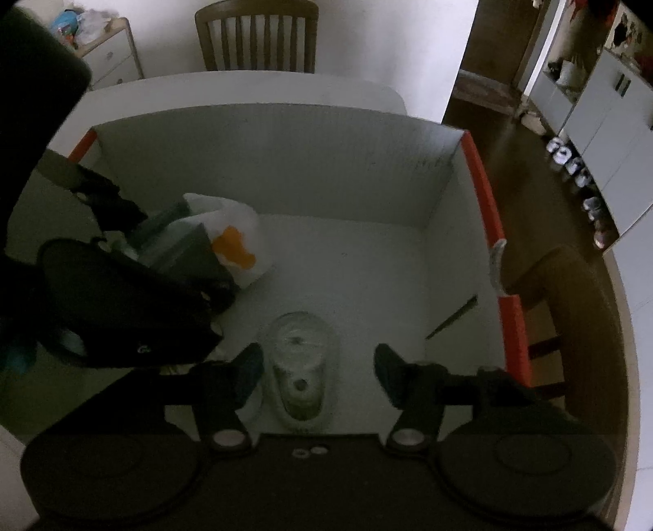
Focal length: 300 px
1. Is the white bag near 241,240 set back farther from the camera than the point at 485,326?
Yes.
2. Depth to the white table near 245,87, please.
Its depth is about 0.371 metres.
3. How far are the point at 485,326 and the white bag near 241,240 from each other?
Just about 0.151 metres.
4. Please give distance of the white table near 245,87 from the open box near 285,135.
~0.274 metres
